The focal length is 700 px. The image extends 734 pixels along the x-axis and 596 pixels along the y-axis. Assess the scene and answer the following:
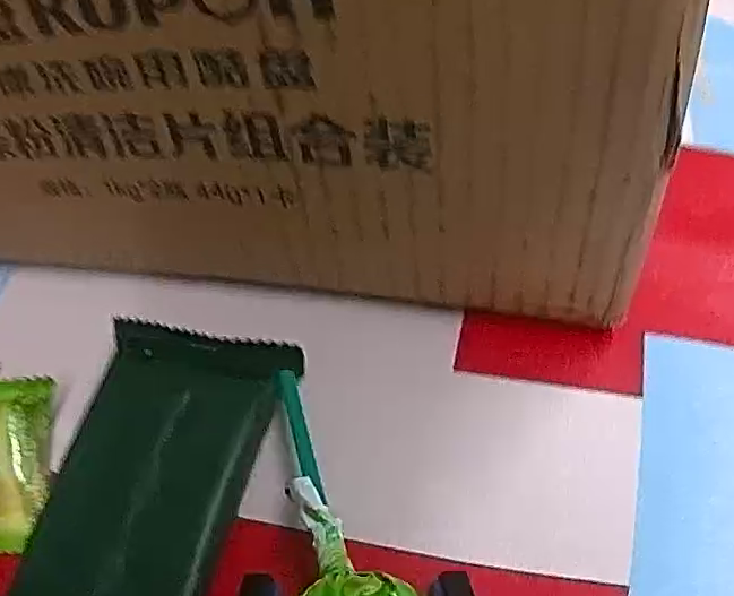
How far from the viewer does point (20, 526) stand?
0.145 m

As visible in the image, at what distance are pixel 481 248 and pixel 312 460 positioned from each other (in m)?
0.059

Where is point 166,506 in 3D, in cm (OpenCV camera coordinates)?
(-4.3, 4.4, 14.1)

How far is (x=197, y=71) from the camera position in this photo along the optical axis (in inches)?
5.14

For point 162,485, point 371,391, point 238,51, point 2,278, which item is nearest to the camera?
point 238,51

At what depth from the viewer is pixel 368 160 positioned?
0.459 feet

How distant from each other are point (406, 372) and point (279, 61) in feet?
0.264

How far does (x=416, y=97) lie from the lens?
125 millimetres

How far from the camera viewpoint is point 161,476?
0.147m

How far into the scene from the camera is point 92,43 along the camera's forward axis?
12.9 centimetres

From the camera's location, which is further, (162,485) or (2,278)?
(2,278)

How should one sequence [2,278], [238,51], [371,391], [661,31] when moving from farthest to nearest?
[2,278]
[371,391]
[238,51]
[661,31]

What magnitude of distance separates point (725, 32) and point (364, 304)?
21.6 cm

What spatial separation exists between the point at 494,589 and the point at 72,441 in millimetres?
104

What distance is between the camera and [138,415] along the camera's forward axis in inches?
6.22

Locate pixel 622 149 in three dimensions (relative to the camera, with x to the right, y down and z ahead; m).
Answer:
(0.047, -0.028, 0.121)

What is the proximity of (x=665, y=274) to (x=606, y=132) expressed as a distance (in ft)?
0.247

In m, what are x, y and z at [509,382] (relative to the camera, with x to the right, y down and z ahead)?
(0.034, 0.020, 0.164)

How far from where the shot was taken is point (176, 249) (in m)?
0.179

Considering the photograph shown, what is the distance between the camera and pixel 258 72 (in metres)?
0.128

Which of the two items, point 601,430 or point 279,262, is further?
point 279,262

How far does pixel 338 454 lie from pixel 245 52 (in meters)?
0.090
